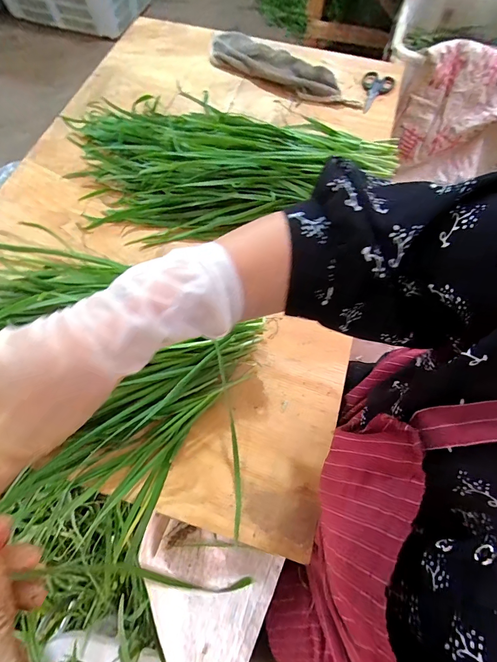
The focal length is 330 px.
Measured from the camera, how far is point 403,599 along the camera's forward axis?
206 mm

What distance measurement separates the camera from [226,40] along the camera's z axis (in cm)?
70.3

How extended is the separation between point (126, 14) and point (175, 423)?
83.58 inches

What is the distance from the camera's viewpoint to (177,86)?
645 millimetres

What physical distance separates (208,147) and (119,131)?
0.569 feet

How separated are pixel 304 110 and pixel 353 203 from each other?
0.554 metres

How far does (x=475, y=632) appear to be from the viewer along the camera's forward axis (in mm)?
166

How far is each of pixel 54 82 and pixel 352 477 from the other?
1.944m

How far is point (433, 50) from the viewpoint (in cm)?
100.5

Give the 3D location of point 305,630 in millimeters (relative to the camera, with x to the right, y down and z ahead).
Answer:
(61, 324, 353)

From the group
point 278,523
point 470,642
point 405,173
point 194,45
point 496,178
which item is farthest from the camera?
point 405,173

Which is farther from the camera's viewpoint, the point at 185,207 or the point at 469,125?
the point at 469,125

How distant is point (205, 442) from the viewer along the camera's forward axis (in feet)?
1.279

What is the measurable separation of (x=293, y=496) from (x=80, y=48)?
6.623ft

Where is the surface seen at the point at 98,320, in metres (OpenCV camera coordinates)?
(-0.068, -0.005, 0.148)

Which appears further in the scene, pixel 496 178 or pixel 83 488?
pixel 83 488

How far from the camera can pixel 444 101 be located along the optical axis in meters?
1.090

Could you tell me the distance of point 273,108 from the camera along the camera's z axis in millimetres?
644

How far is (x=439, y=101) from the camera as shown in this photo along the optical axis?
109.1 centimetres

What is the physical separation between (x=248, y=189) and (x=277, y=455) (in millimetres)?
369

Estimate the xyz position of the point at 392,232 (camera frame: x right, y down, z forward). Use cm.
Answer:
(8.7, -6.0, 19.7)

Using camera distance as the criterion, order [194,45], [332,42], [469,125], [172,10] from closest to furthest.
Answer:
[194,45]
[469,125]
[332,42]
[172,10]

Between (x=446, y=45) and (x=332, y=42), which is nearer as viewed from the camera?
(x=446, y=45)
